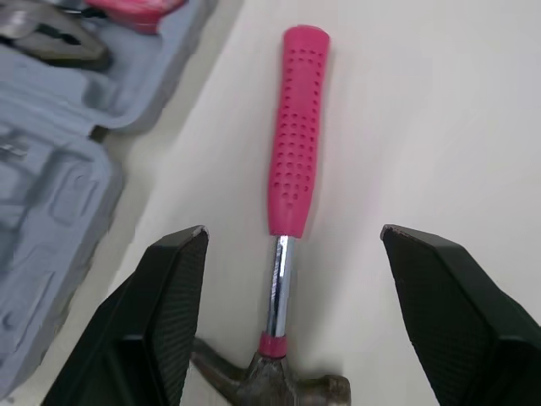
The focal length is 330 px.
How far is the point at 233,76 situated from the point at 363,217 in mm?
96

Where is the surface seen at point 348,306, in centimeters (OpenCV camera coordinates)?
(3.6, 4.8, 15.4)

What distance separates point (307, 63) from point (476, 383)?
0.460 ft

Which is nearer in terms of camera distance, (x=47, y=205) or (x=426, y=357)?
(x=426, y=357)

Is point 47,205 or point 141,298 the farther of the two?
point 47,205

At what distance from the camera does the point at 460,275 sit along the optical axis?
0.07 meters

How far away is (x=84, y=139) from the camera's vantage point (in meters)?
0.14

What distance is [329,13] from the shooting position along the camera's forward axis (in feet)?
0.56

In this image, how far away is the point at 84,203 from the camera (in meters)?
0.14

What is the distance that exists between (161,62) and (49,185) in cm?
7.8

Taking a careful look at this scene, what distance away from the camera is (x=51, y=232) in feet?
0.50

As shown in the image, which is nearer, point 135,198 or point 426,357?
point 426,357

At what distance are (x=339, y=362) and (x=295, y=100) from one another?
0.12 m

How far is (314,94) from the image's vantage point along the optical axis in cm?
15.7

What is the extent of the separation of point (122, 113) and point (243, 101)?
5.8cm

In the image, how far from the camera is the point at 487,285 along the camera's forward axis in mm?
65

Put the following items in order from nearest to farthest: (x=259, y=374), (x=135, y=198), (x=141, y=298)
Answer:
(x=141, y=298), (x=259, y=374), (x=135, y=198)

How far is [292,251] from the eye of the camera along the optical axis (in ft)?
0.51

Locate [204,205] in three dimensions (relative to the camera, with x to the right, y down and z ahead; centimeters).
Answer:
(-3.3, 0.0, 16.1)

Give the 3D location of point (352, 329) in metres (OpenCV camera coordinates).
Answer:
(0.038, 0.058, 0.153)

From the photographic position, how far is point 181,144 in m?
0.16

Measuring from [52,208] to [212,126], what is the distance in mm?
85

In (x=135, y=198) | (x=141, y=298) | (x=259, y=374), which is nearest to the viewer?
(x=141, y=298)
